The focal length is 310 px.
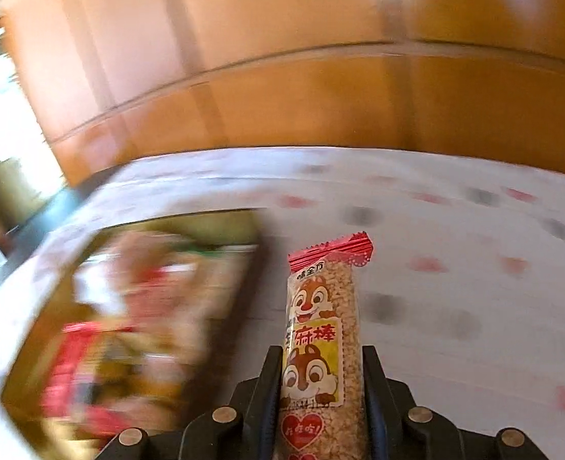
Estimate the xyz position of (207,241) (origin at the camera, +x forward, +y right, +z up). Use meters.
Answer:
(0.329, -0.080, -0.011)

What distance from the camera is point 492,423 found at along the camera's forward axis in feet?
0.45

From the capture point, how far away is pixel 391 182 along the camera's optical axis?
1.185ft

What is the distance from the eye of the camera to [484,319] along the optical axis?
19.6 centimetres

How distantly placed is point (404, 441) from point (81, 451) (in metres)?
0.26

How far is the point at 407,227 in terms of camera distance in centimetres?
29.4

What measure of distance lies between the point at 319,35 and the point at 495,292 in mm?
403

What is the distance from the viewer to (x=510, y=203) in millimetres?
283

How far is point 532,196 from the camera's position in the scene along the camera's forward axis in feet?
0.92

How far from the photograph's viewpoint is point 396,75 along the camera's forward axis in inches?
15.04

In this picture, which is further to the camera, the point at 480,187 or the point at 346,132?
the point at 346,132

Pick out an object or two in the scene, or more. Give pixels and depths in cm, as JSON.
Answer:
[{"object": "tray", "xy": [134, 242], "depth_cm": 30.3}, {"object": "long sesame bar", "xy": [323, 303], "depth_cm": 11.0}]

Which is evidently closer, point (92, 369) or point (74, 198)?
point (92, 369)

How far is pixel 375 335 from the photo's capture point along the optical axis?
214mm

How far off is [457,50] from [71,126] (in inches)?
46.03

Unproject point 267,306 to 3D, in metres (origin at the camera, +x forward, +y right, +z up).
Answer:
(0.260, -0.013, -0.064)

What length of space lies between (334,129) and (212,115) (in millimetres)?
259

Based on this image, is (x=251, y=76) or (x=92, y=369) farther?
(x=251, y=76)
